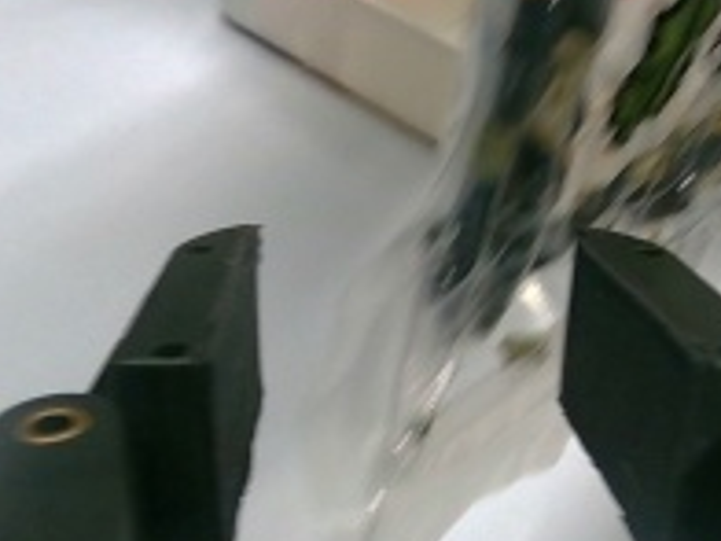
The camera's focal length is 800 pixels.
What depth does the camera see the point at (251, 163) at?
Measured from the camera, the point at (251, 163) is 0.323 m away.
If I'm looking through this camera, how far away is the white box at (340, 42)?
Along the camera's viewing axis, the white box at (340, 42) is 0.351 m out.
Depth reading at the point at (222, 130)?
Measured from the camera, the point at (222, 130) is 0.334 m away.
